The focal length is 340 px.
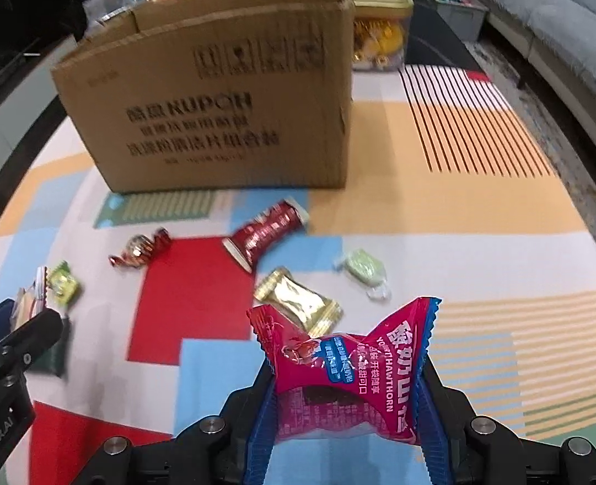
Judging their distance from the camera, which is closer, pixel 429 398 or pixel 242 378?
pixel 429 398

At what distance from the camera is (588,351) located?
169 mm

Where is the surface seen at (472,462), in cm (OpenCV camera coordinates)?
(3.7, 4.8, 5.6)

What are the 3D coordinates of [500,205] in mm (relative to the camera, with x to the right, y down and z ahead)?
(172, -35, 253)

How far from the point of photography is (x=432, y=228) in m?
0.247

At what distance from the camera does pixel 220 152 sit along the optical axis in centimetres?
25.5

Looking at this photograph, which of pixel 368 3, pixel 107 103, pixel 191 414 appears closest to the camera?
pixel 191 414

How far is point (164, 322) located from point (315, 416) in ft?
0.564

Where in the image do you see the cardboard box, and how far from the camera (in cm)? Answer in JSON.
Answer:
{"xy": [214, 109], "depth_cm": 22.2}

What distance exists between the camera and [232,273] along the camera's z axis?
0.246 meters

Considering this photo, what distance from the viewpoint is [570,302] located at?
0.634ft

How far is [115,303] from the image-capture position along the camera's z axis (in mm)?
245

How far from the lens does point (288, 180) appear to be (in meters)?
0.276

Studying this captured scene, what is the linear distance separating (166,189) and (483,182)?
0.951 ft

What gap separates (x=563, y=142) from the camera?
34.01 inches

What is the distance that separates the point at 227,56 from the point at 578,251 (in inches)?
12.09

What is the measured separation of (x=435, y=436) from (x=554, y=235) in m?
0.250

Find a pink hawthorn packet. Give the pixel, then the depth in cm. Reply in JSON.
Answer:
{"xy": [350, 375], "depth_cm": 9.1}

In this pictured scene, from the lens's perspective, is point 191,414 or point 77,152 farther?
point 77,152
